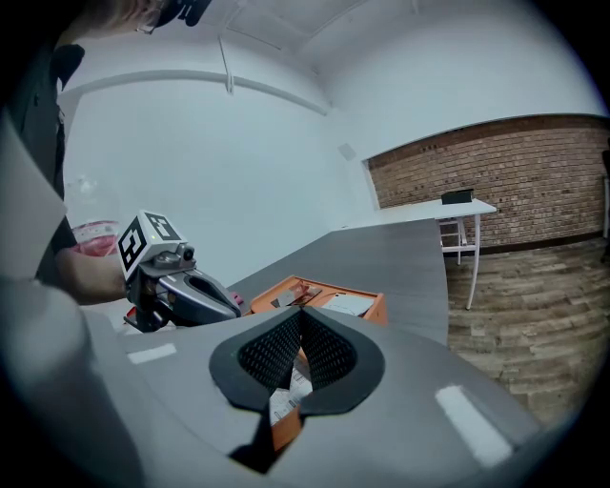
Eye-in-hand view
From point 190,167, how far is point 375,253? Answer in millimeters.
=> Looks like 938 mm.
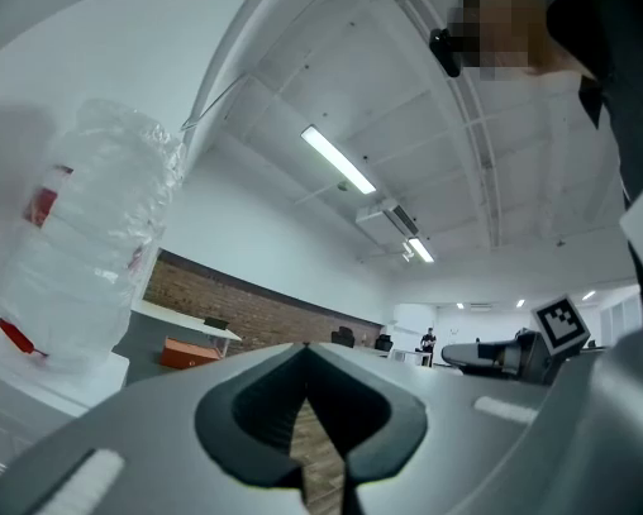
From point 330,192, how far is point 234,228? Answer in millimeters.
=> Looks like 1654 mm.
